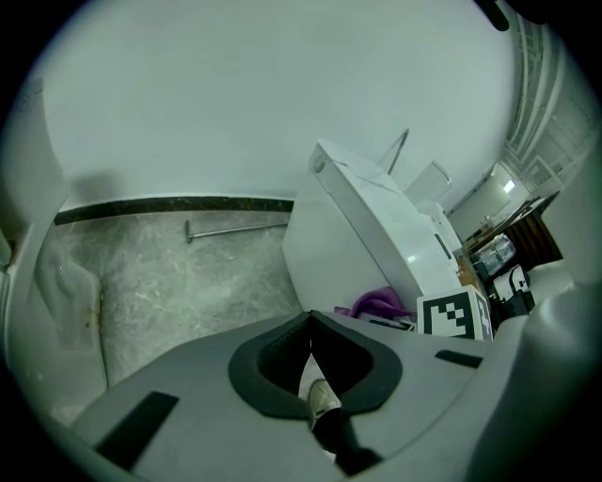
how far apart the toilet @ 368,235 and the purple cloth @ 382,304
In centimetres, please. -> About 13.2 centimetres
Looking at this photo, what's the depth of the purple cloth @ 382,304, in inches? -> About 8.2 inches
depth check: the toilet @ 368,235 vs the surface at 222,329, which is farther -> The surface at 222,329
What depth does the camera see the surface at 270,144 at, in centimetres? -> About 54.8 centimetres
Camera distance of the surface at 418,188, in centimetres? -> About 70.9 centimetres
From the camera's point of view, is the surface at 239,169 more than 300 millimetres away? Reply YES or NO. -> YES
